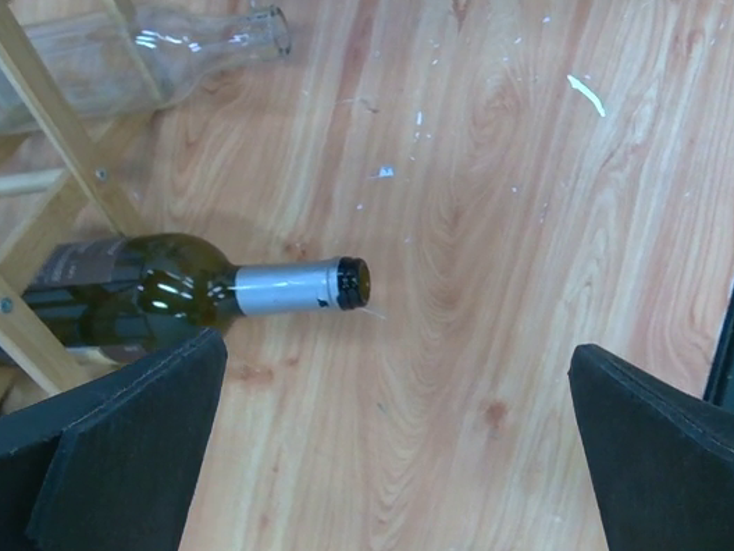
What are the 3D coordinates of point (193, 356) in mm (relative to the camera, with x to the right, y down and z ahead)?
(-37, 18, 132)

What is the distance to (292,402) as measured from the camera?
0.420 metres

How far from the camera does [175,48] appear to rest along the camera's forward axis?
0.359 meters

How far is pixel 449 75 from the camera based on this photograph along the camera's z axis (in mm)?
391

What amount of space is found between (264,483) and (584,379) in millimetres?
337

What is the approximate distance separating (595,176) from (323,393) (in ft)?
0.748

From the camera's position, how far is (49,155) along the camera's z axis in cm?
47.7

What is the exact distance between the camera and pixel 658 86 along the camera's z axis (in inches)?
13.98

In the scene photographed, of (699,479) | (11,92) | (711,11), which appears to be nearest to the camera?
(699,479)

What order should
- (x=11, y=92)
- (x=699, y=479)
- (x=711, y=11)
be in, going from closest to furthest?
(x=699, y=479), (x=711, y=11), (x=11, y=92)

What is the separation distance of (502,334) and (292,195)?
172 mm

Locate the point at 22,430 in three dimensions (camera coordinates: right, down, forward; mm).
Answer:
(-49, 22, 87)

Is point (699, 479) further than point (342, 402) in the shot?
No

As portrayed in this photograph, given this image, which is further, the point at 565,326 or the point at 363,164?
the point at 363,164

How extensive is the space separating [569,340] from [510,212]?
88 millimetres

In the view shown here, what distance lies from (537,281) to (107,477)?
1.042 feet

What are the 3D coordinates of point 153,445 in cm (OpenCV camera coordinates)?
(-3.9, 3.1, 11.2)

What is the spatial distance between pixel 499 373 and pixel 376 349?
0.272ft

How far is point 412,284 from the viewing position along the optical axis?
39.7 cm

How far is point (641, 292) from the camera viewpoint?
1.171 feet

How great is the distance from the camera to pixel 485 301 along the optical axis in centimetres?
38.3

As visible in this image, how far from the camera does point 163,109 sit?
1.479 feet
